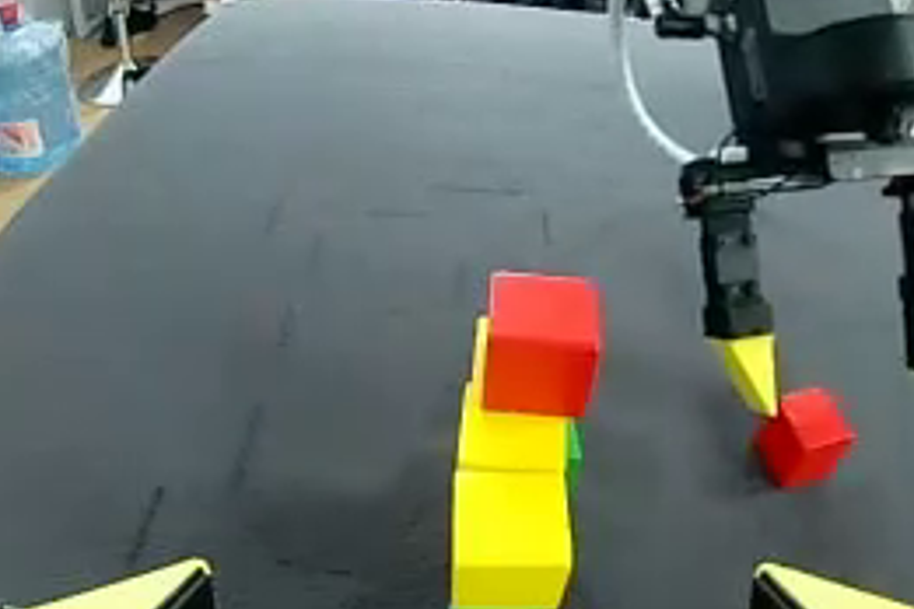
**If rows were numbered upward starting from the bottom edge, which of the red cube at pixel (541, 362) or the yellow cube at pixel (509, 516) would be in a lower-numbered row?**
the yellow cube

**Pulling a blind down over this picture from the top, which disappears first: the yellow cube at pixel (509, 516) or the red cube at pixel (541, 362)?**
the red cube

